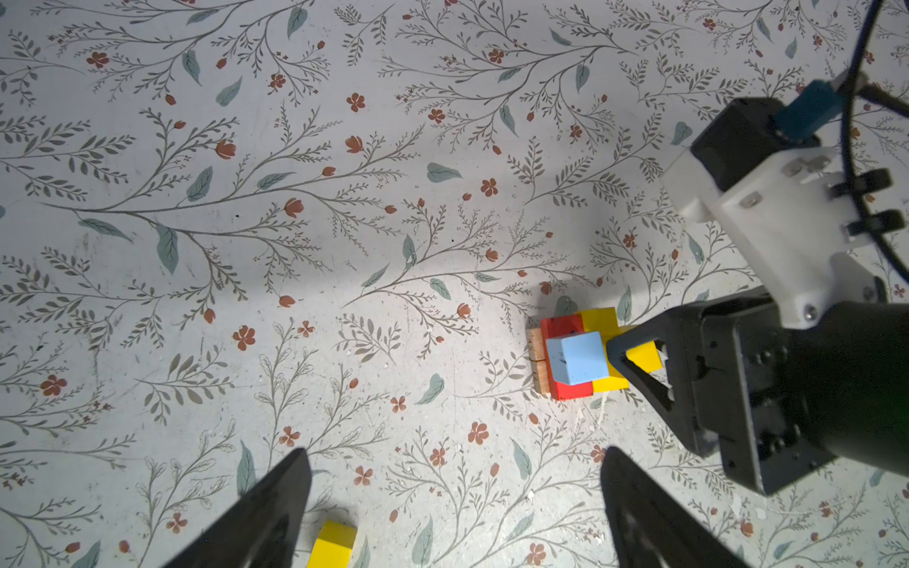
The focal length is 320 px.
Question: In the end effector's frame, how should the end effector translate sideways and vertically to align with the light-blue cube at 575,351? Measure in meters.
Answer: right 0.085 meters; down 0.050 meters

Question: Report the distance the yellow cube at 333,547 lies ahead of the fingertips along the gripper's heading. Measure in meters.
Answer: 0.056 meters

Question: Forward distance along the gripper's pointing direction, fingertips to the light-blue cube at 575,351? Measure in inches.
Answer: 4.5 inches

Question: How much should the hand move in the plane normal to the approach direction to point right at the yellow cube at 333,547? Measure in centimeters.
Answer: left 8.0 centimeters; down 15.4 centimeters

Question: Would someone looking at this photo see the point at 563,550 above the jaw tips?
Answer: no

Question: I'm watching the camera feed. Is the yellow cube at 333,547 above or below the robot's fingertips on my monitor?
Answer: below

